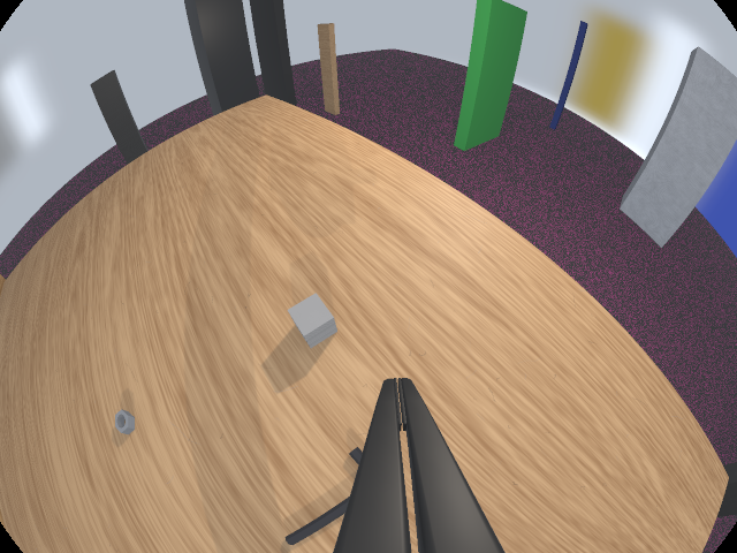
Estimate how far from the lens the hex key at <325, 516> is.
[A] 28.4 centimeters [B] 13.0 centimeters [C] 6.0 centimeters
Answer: B
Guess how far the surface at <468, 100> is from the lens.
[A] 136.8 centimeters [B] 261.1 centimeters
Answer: A
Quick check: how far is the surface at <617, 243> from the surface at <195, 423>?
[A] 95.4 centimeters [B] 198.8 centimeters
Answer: B
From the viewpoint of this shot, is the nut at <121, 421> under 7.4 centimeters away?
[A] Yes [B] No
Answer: B
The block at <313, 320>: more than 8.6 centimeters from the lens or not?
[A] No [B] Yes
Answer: B
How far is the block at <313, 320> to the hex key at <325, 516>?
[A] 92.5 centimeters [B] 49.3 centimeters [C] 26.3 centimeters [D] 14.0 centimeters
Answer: D
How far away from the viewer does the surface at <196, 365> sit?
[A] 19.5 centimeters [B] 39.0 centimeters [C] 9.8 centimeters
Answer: A
